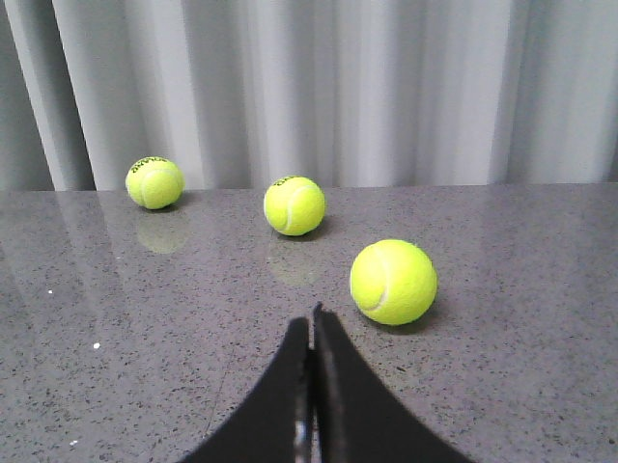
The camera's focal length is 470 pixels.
Comparing the surface at x=217, y=49 with the surface at x=233, y=441, the object at greater depth is the surface at x=217, y=49.
The surface at x=168, y=246 has a depth from the camera of 52.9 cm.
In camera coordinates, the surface at x=294, y=23 has a depth of 60.0 cm.
By my estimate, the surface at x=203, y=82 is 62.6 cm from the camera.
The z-distance from the camera to the surface at x=449, y=292 is 42.1 cm.
The distance of the surface at x=438, y=184 from the surface at x=294, y=23 is about 30.1 cm.
